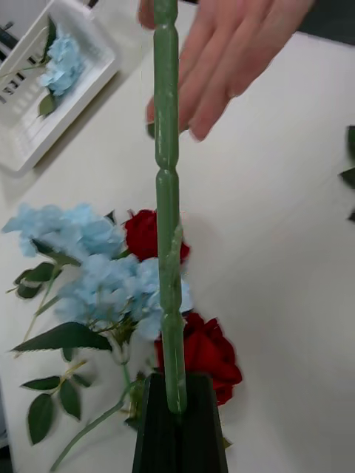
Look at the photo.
[request] To get the green leaf near (x=40, y=417) out of the picture by the shortest sideways route, do I slide it left or right?
[reply] left
[request] Rebuilding this photo as paper cutout layers, should the red flower near (x=203, y=347) be placed behind the broad leaf near (x=69, y=397)?
[reply] no
[request] Moving the red flower near (x=203, y=347) and the broad leaf near (x=69, y=397) only sideways so that one eclipses the other as seen from the camera, which does the eclipsing, the broad leaf near (x=69, y=397) or the red flower near (x=203, y=347)?
[reply] the red flower
[request] In which direction, rightward or leftward from the camera, would a sideways sweep of the green leaf near (x=40, y=417) bring it into contact with the red flower near (x=203, y=347)?
[reply] rightward
[request] Which direction word would mislead someone about where the red flower near (x=203, y=347) is relative to the broad leaf near (x=69, y=397), right or left?
[reply] left
